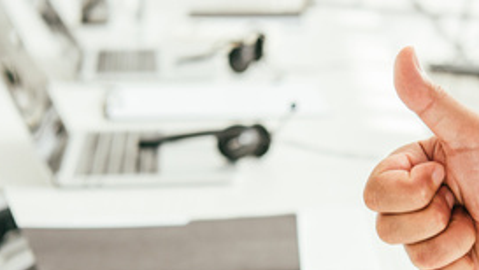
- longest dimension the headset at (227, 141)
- 0.17 m
